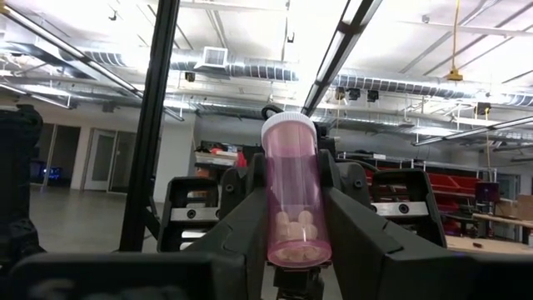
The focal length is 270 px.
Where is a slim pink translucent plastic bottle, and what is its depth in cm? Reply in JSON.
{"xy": [298, 242], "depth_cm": 8.7}
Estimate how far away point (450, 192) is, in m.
3.81
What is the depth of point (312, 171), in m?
0.11
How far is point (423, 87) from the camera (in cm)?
353.5
